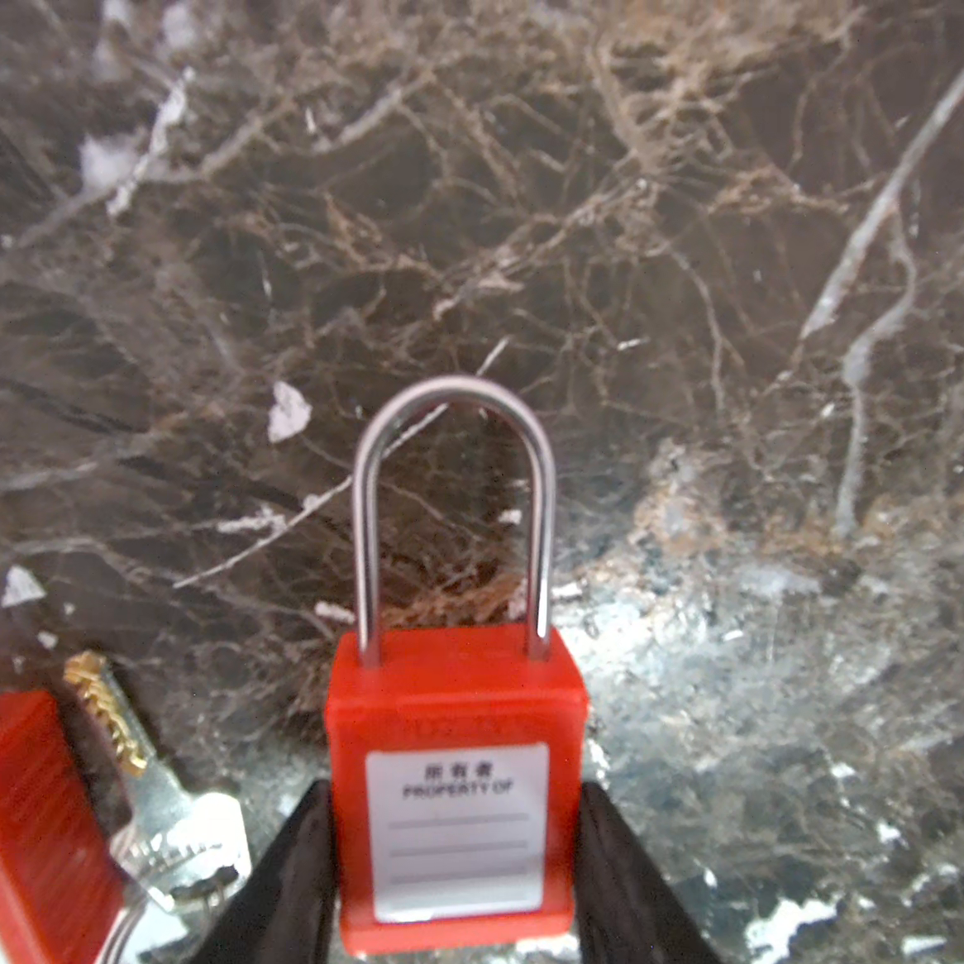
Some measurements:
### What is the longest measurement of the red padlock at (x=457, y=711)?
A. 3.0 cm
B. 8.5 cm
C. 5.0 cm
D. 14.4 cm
B

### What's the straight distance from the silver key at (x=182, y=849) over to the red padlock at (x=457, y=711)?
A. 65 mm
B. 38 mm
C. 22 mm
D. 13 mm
A

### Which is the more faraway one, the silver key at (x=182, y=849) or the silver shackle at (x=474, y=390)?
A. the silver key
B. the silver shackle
A

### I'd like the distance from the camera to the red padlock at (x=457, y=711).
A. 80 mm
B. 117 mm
A

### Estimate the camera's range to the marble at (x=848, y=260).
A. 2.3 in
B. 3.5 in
B

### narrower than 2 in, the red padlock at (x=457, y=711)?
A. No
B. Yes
B

